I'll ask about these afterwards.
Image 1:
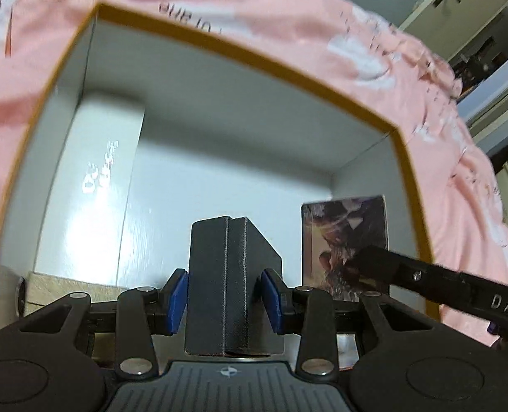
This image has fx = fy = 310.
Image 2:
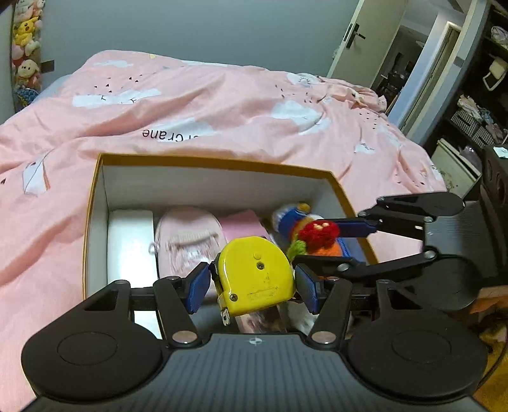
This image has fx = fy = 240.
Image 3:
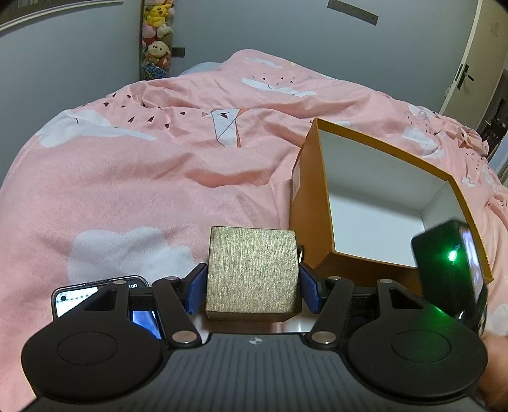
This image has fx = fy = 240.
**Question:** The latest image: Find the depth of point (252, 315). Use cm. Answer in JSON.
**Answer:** {"value_cm": 12.2}

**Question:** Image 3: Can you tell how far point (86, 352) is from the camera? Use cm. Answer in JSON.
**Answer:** {"value_cm": 4.2}

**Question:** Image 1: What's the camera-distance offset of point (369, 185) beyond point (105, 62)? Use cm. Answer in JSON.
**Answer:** {"value_cm": 11.2}

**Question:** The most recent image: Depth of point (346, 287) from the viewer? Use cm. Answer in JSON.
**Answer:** {"value_cm": 9.1}

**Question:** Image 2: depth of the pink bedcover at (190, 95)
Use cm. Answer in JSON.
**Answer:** {"value_cm": 44.9}

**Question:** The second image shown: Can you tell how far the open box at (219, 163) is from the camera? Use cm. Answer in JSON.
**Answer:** {"value_cm": 24.7}

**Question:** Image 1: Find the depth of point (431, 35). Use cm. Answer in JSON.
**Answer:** {"value_cm": 152.9}

